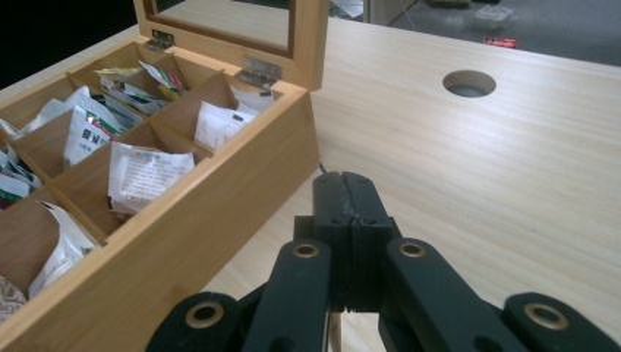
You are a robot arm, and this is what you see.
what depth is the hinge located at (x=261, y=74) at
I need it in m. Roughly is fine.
It's 0.24 m away.

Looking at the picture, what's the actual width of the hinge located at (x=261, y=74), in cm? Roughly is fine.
Probably around 2 cm.

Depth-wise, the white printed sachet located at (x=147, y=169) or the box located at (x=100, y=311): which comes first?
It looks like the box is nearer.

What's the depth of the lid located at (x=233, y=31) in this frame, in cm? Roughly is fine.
Roughly 26 cm from the viewpoint.

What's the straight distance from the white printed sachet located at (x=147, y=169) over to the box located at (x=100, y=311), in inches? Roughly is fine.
My estimate is 4 in.

